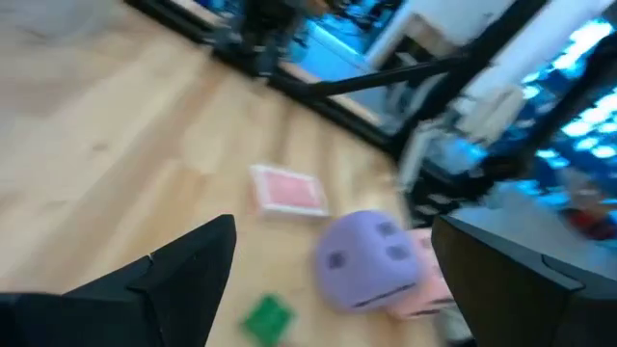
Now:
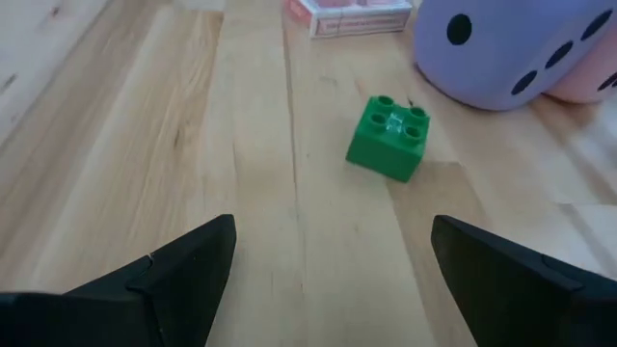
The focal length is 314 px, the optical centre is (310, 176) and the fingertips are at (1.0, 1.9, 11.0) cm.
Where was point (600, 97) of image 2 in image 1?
[414, 319]
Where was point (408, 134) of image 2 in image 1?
[276, 325]
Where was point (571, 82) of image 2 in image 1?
[398, 307]
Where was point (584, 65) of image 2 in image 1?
[407, 300]
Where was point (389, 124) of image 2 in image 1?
[268, 317]
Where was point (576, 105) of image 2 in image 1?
[398, 321]
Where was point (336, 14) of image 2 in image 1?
[277, 210]
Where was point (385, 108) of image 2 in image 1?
[269, 305]
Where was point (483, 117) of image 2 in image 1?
[336, 315]
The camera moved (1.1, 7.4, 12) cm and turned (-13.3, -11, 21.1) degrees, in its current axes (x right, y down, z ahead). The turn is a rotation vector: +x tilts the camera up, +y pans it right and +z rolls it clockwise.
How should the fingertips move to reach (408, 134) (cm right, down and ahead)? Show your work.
Match in image 1: (276, 325)
Lens distortion: small
Without the rotation = (276, 325) rotated by (13.3, 11, -21.1) degrees = (375, 237)
Disparity in y = 237 − 134 = 103 px
Pixels from centre = 237 − 176 = 61 px
Depth = (focal length × move down − pixels from centre × move ahead) / disparity = (314 × 7.4 − 61 × 12) / 103 = (2323.6 − 732) / 103 = 1591.6 / 103 = 15.5 cm
Right of the camera = (x − centre x) × depth / focal length = (408 − 310) × 15.5 / 314 = 4.8 cm
Down from the camera = (y − centre y) × depth / focal length = (134 − 176) × 15.5 / 314 = -2.1 cm
From the fingertips = (right, down, depth) − fingertips = (4.8, -2.1, 15.5) − (1.0, 1.9, 11.0) = (3.8, -4.0, 4.5) cm
Would closing now pinch that exact spot? no
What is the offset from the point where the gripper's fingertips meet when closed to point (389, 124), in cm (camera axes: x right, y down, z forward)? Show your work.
Match in image 1: (268, 317)
Lens distortion: small
Without the rotation = (268, 317) rotated by (13.3, 11, -21.1) degrees = (366, 233)
Disparity in y = 233 − 124 = 109 px
Pixels from centre = 233 − 176 = 57 px
Depth = (focal length × move down − pixels from centre × move ahead) / disparity = (314 × 7.4 − 57 × 12) / 109 = (2323.6 − 684) / 109 = 1639.6 / 109 = 15.0 cm
Right of the camera = (x − centre x) × depth / focal length = (389 − 310) × 15.0 / 314 = 3.8 cm
Down from the camera = (y − centre y) × depth / focal length = (124 − 176) × 15.0 / 314 = -2.5 cm
From the fingertips = (right, down, depth) − fingertips = (3.8, -2.5, 15.0) − (1.0, 1.9, 11.0) = (2.8, -4.4, 4.0) cm
Would closing now pinch that exact spot? no
